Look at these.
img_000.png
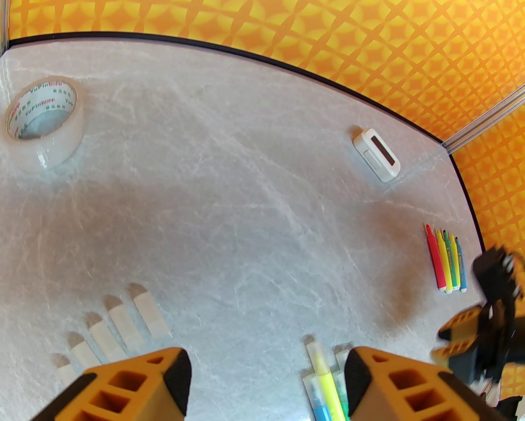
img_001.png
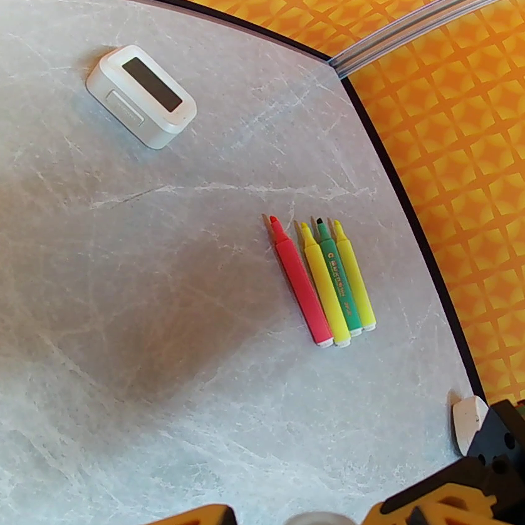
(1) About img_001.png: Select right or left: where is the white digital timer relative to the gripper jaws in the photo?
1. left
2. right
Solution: 1
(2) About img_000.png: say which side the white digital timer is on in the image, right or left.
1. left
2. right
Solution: 2
